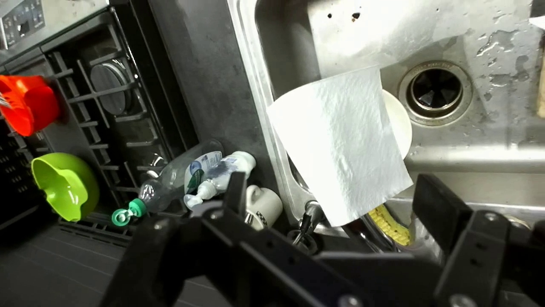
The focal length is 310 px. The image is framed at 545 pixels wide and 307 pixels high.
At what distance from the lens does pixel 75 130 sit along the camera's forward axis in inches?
30.96

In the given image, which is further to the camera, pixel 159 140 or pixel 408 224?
pixel 159 140

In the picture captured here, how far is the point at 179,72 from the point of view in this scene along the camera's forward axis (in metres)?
0.640

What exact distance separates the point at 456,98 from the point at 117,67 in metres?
0.638

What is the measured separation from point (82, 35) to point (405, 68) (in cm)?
61.5

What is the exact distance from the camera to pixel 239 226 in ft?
0.351

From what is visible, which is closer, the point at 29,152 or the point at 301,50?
the point at 301,50

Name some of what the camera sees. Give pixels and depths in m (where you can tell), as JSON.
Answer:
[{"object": "white paper towel", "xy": [345, 145]}, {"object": "yellow sponge", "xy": [388, 226]}, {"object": "mug", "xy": [264, 207], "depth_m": 0.603}, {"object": "white bowl", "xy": [400, 126], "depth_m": 0.532}]

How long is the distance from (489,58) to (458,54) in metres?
0.043

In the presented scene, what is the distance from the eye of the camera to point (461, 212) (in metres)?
0.126

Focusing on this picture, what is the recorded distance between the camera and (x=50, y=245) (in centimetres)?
105.2

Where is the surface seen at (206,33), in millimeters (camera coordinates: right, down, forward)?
(-120, -217, 563)

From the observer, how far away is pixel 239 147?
642 millimetres

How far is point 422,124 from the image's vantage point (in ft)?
1.889

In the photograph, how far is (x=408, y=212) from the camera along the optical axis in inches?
20.41

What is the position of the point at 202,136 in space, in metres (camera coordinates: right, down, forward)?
(-0.155, -0.038, 0.682)

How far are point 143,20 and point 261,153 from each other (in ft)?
1.126

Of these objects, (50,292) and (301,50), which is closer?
(301,50)
